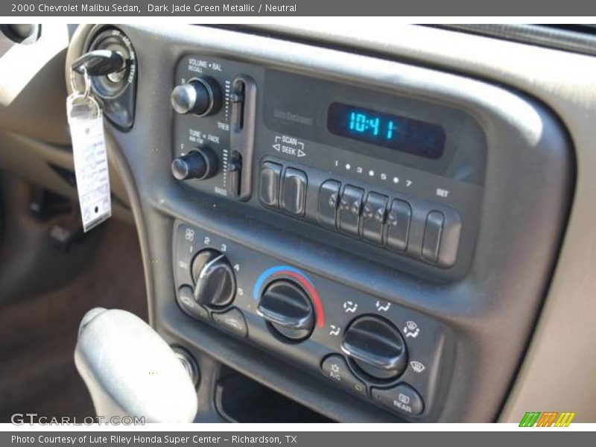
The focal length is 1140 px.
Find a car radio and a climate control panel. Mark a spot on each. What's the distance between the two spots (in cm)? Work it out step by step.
Car radio: at (334, 160), depth ≈ 62.4 cm
Climate control panel: at (314, 322), depth ≈ 66.6 cm
Gap across the image ≈ 9.3 cm
Depth gap = 66.6 − 62.4 = 4.2 cm
Straight-line distance = √(gap across the image² + depth gap²) = √(9.3² + 4.2²) = 10.2 cm
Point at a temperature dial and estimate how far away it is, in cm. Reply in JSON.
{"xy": [287, 309], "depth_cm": 67.2}
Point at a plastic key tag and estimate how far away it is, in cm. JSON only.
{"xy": [89, 155], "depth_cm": 73.7}
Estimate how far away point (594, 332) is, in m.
0.63
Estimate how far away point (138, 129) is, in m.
0.73
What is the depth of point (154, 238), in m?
0.76
